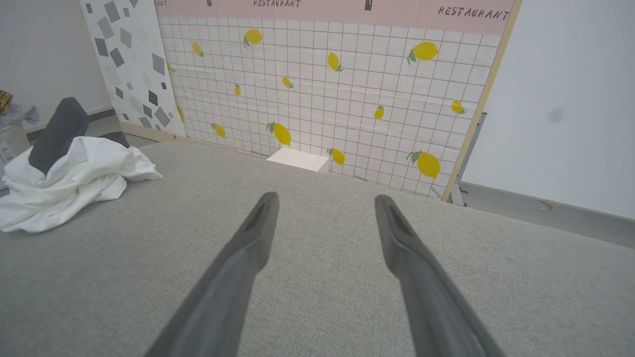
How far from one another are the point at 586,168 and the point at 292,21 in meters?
1.144

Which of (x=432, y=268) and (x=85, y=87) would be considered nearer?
(x=432, y=268)

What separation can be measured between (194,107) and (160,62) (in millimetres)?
244

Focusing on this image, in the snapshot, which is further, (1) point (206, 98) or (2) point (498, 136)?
(1) point (206, 98)

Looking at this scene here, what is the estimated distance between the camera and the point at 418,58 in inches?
28.95

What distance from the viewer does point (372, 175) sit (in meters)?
0.970

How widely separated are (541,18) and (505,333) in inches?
36.36

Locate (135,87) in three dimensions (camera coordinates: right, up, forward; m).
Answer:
(-0.945, 0.473, 1.251)

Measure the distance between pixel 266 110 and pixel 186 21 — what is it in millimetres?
470

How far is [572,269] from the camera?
0.289 meters

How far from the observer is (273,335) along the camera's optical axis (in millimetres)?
211

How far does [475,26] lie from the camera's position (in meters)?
0.648

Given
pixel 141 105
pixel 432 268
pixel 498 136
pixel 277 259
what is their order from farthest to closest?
pixel 141 105
pixel 498 136
pixel 277 259
pixel 432 268

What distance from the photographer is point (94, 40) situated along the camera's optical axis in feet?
3.942

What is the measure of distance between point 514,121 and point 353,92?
57.5 cm

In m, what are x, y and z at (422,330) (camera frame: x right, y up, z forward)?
(0.028, -0.040, 0.063)

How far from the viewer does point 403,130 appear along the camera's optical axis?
2.782ft

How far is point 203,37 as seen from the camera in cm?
97.4

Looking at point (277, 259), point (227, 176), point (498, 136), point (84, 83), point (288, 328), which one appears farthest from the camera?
point (84, 83)

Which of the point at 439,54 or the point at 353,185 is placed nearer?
the point at 353,185

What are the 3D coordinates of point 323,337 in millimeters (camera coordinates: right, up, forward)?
(5, -139, 212)

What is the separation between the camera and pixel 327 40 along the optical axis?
80.7cm

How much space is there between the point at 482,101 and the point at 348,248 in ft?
2.272
